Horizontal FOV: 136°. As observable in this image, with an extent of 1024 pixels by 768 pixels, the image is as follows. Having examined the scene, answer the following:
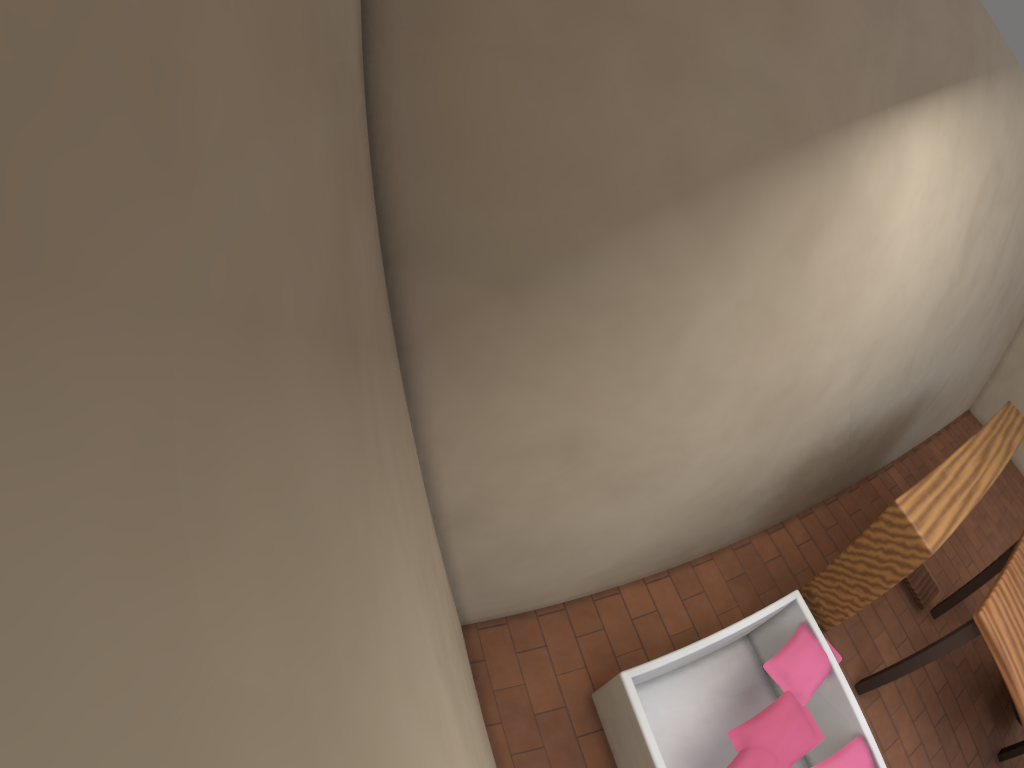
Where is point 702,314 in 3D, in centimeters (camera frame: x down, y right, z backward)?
(-12.9, 35.2, -73.7)

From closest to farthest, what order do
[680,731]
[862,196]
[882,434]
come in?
[862,196] < [680,731] < [882,434]

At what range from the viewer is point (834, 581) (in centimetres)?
101.4

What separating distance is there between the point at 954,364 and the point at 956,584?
1.284m

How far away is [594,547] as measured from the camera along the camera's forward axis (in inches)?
50.03

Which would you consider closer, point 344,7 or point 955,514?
point 344,7

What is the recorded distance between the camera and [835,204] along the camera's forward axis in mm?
636

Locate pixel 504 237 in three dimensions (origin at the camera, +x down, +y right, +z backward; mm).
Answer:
(-196, -10, -553)

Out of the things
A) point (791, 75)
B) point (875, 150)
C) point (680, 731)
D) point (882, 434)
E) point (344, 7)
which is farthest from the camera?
point (882, 434)

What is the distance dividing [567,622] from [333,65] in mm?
1763

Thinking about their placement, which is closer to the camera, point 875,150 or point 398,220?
point 398,220

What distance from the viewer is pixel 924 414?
174.7cm

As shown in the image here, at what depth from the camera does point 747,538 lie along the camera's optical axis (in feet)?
5.781

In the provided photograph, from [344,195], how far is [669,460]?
3.305 feet

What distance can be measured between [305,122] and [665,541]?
1.591 m

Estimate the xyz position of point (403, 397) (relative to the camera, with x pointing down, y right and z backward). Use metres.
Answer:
(0.020, -0.162, -0.630)

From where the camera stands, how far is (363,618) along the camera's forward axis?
11.7cm

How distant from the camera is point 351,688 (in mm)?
83

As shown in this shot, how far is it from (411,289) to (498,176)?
192mm

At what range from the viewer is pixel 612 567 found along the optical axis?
1444 mm

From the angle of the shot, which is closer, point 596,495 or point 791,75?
point 791,75

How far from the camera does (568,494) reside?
3.317 ft

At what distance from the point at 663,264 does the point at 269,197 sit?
2.133 feet
